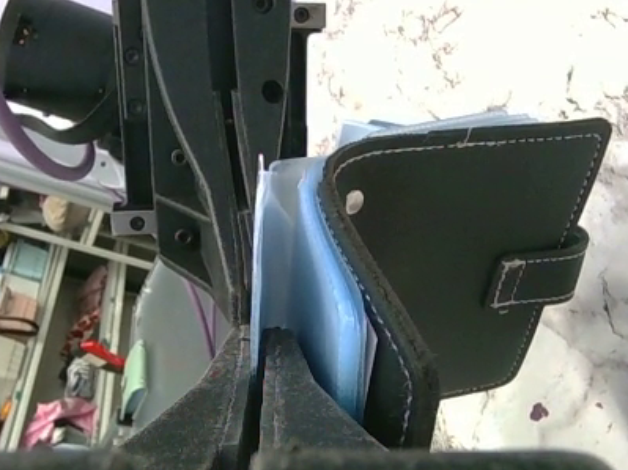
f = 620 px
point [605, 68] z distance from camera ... 28.8 centimetres.
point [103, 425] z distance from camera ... 224.5 centimetres.
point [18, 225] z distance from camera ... 266.4 centimetres.
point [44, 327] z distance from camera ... 247.5 centimetres.
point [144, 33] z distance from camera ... 21.3 centimetres.
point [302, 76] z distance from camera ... 25.4 centimetres.
